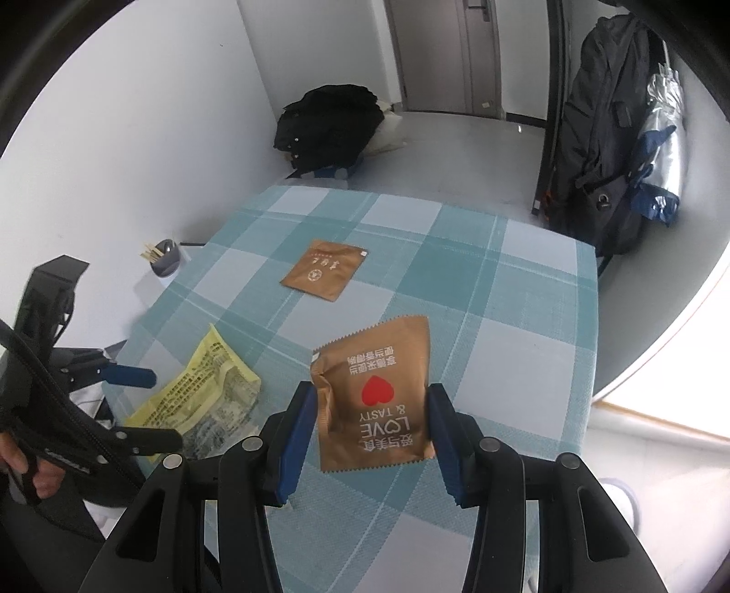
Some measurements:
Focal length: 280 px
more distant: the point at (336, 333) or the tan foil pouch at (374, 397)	the point at (336, 333)
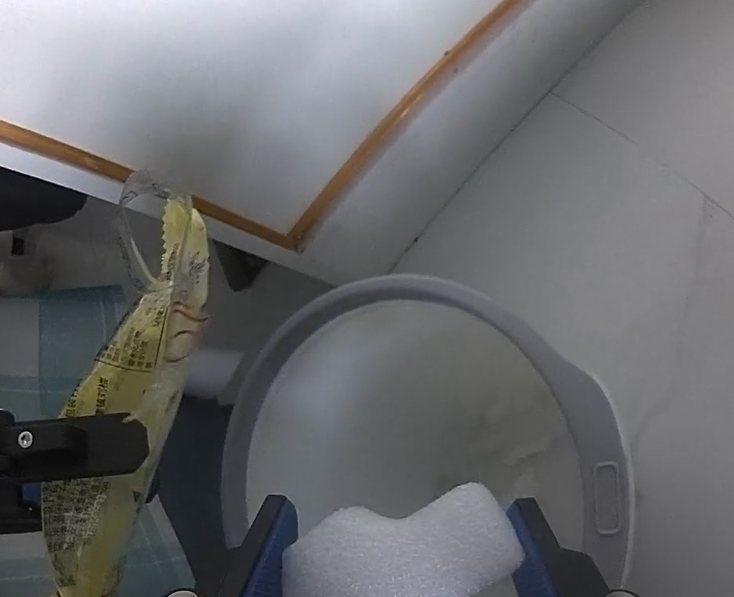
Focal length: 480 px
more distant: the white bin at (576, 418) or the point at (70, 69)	the point at (70, 69)
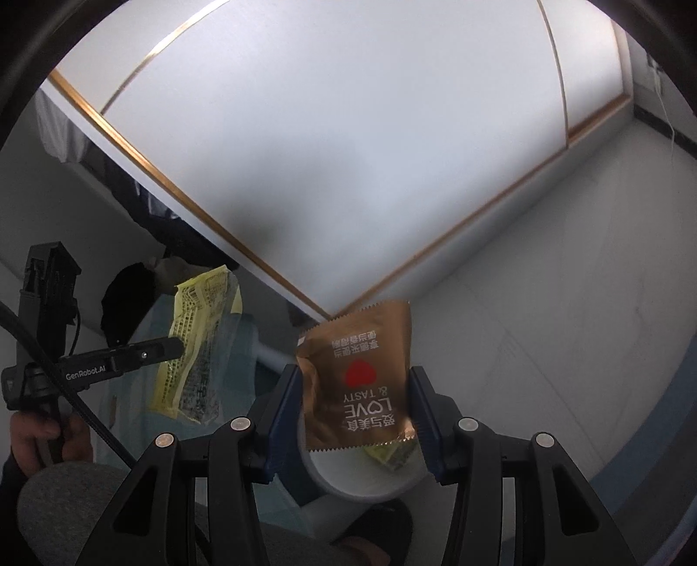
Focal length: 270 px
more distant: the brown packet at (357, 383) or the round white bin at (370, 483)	the round white bin
